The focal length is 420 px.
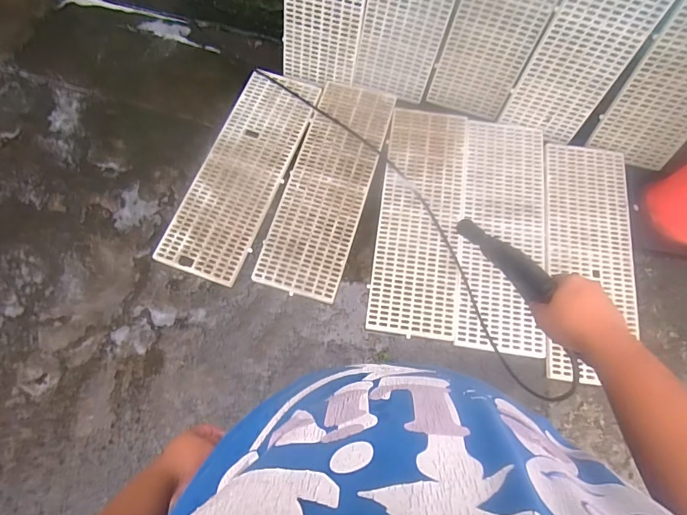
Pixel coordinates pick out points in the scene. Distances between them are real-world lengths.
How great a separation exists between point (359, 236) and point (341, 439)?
1304 millimetres

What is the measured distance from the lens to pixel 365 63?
172.8 centimetres

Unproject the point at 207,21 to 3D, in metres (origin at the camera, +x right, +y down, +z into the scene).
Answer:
(-0.615, -1.071, 1.895)

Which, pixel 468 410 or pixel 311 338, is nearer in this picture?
pixel 468 410

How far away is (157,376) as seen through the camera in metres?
1.388

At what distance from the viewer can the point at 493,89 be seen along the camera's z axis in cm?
168.7

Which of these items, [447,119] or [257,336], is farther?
[447,119]

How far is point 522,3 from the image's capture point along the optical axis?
1.429m

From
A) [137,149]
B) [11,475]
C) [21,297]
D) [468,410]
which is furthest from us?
[137,149]

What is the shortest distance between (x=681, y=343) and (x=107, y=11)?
9.268 feet

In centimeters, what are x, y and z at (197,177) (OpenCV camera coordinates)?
(-56.2, -30.9, 161.4)

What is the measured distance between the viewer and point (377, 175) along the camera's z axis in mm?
1625

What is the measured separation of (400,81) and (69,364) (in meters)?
1.635

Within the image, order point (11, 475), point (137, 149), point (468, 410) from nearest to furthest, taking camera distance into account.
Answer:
point (468, 410) → point (11, 475) → point (137, 149)

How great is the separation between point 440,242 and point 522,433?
127.8 cm

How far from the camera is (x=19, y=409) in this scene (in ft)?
4.411

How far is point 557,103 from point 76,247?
6.270 feet

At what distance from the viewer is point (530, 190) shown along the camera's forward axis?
162.9 centimetres

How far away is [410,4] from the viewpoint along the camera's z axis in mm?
1522

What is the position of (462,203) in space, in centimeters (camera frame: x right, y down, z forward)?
(45.7, -20.5, 160.2)

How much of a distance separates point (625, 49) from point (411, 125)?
30.29 inches

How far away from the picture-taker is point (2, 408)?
1.369 meters

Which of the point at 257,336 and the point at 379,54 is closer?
the point at 257,336
